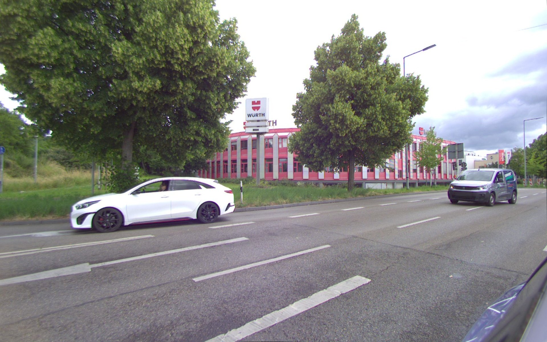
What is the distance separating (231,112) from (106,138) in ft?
17.9

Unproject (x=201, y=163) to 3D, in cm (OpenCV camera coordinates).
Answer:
(-1092, -71, 4502)

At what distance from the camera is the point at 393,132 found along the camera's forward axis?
1748 cm

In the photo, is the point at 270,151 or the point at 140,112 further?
the point at 270,151

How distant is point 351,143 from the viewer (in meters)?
18.2

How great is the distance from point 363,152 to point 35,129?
61.4ft

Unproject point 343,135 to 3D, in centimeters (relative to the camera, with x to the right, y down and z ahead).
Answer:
(449, -191, 1726)

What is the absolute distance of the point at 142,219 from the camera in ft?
25.3

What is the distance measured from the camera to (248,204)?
41.3 ft

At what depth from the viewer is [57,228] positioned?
791 centimetres

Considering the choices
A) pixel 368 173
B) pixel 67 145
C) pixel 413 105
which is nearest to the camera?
pixel 67 145

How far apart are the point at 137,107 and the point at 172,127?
1.43 m

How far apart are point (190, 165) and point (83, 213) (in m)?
36.8

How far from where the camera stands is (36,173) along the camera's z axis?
24.2 meters

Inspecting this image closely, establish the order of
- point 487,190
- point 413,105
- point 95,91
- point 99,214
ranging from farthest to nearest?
point 413,105
point 487,190
point 95,91
point 99,214

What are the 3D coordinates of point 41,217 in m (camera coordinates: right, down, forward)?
(-7.60, 1.58, 9.42)

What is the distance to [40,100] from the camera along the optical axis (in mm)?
10045

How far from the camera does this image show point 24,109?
10257 millimetres

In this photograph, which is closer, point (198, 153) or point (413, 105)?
point (198, 153)

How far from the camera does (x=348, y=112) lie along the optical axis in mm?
15885

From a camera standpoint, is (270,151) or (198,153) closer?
(198,153)

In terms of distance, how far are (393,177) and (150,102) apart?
39.6 metres

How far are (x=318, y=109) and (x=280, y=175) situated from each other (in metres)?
21.5
